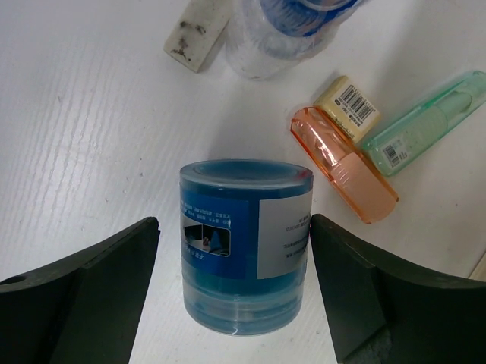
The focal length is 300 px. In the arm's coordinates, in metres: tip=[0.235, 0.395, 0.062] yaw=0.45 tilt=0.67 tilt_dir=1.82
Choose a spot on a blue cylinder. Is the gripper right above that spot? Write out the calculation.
Blue cylinder: pixel (244, 251)
Where the gripper would land: (234, 223)
Offset right in the picture ≈ 0.000 m
Offset up in the picture ≈ -0.001 m
Picture right, in the arm's axes = (cos(yaw), sin(yaw)) = (cos(0.45), sin(0.45)) = (0.900, 0.435)
Picture up, in the arm's axes = (-sin(yaw), cos(yaw)) = (-0.435, 0.900)
Move = offset right × picture right + offset up × picture up = 0.000 × (0.900, 0.435) + (-0.001) × (-0.435, 0.900) = (0.000, -0.001) m
Goal = tip + move = (0.235, 0.395) + (0.000, -0.001) = (0.235, 0.394) m
Length of the move = √(0.000² + (-0.001)²) = 0.001 m
Lined up (within 0.02 m)? 0.001 < 0.02, so yes
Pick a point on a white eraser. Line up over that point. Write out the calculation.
White eraser: pixel (196, 34)
Where the gripper would land: (234, 223)
Offset right in the picture ≈ -0.014 m
Offset up in the picture ≈ 0.092 m
Picture right, in the arm's axes = (cos(yaw), sin(yaw)) = (cos(0.45), sin(0.45)) = (0.900, 0.435)
Picture up, in the arm's axes = (-sin(yaw), cos(yaw)) = (-0.435, 0.900)
Move = offset right × picture right + offset up × picture up = -0.014 × (0.900, 0.435) + 0.092 × (-0.435, 0.900) = (-0.053, 0.077) m
Goal = tip + move = (0.235, 0.395) + (-0.053, 0.077) = (0.182, 0.472) m
Length of the move = √((-0.053)² + 0.077²) = 0.093 m
Lined up before moving (within 0.02 m)? 0.093 ≥ 0.02, so no
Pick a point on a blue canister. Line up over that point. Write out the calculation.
Blue canister: pixel (220, 288)
Where the gripper would land: (234, 223)
Offset right in the picture ≈ -0.010 m
Offset up in the picture ≈ -0.018 m
Picture right, in the arm's axes = (cos(yaw), sin(yaw)) = (cos(0.45), sin(0.45)) = (0.900, 0.435)
Picture up, in the arm's axes = (-sin(yaw), cos(yaw)) = (-0.435, 0.900)
Move = offset right × picture right + offset up × picture up = -0.010 × (0.900, 0.435) + (-0.018) × (-0.435, 0.900) = (-0.001, -0.021) m
Goal = tip + move = (0.235, 0.395) + (-0.001, -0.021) = (0.234, 0.374) m
Length of the move = √((-0.001)² + (-0.021)²) = 0.021 m
Lined up before moving (within 0.02 m)? 0.021 ≥ 0.02, so no
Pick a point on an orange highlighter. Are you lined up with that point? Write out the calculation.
Orange highlighter: pixel (344, 163)
Where the gripper would land: (234, 223)
Offset right in the picture ≈ 0.067 m
Offset up in the picture ≈ 0.024 m
Picture right, in the arm's axes = (cos(yaw), sin(yaw)) = (cos(0.45), sin(0.45)) = (0.900, 0.435)
Picture up, in the arm's axes = (-sin(yaw), cos(yaw)) = (-0.435, 0.900)
Move = offset right × picture right + offset up × picture up = 0.067 × (0.900, 0.435) + 0.024 × (-0.435, 0.900) = (0.050, 0.051) m
Goal = tip + move = (0.235, 0.395) + (0.050, 0.051) = (0.285, 0.446) m
Length of the move = √(0.050² + 0.051²) = 0.071 m
Lined up (within 0.02 m)? 0.071 ≥ 0.02, so no
